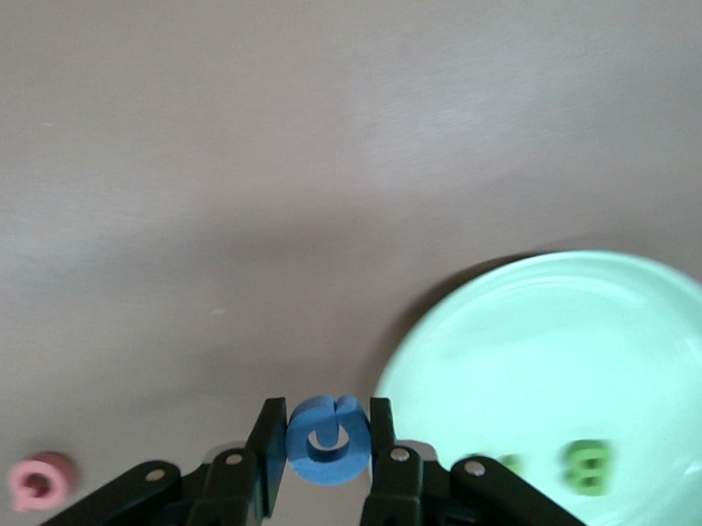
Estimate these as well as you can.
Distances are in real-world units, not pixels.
Point (x=418, y=231) and point (x=319, y=12): distance? 118 mm
how much further is point (x=603, y=433) than point (x=629, y=43) from the cam 35 mm
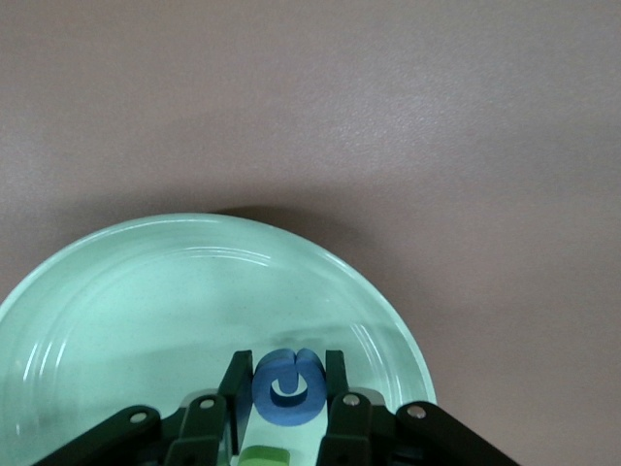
Point (x=510, y=119) and point (x=15, y=359): distance? 236 mm
how much further is point (x=70, y=319) than point (x=35, y=274) from the cam 24 mm
